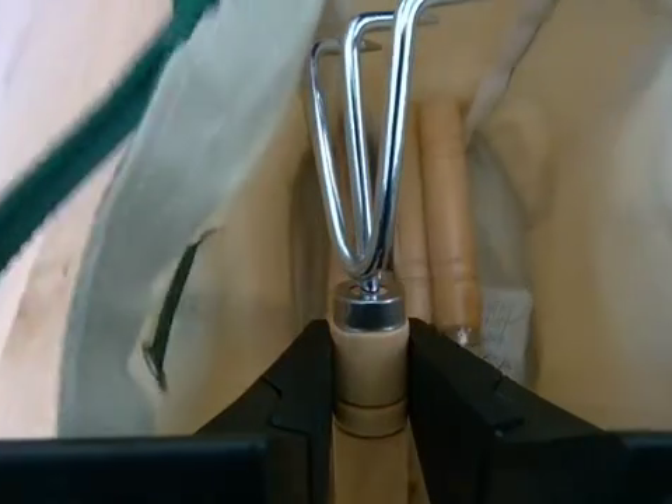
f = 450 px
Which one's further back, the surface at x=275, y=387 or the surface at x=458, y=55? Answer in a sentence.
Answer:
The surface at x=458, y=55, it's more distant.
For the surface at x=478, y=111 and the surface at x=658, y=469, whose distance to the camera is larger? Tell me briefly.
Answer:
The surface at x=478, y=111, by depth.
how far away is the surface at x=658, y=469 from the surface at x=79, y=28
(Unit: centimeters) Round it. Tell me briefly.
Answer:
Approximately 30 centimetres.
